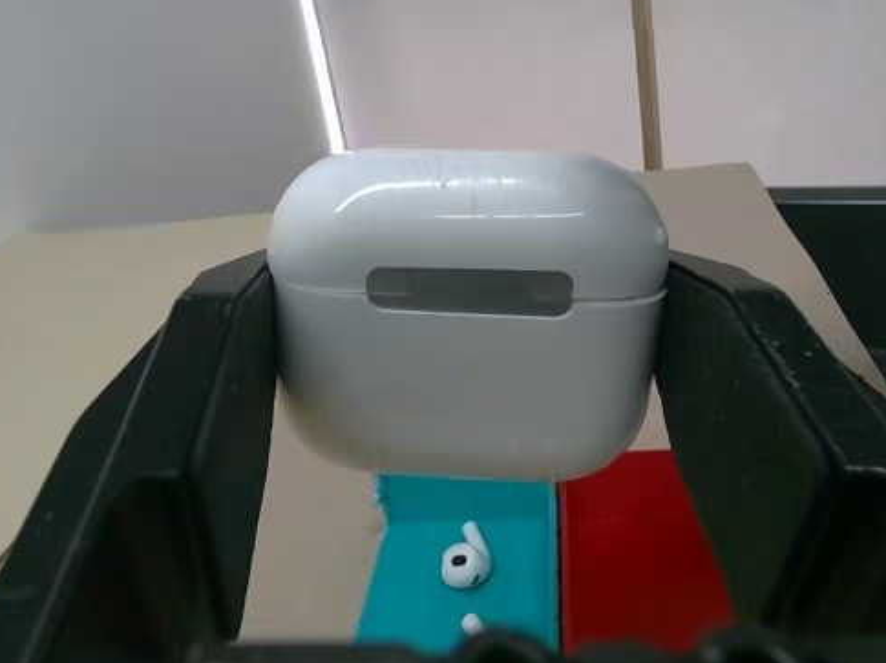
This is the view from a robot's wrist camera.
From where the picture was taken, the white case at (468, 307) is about 3.4 inches away.
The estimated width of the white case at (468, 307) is 1.8 inches.
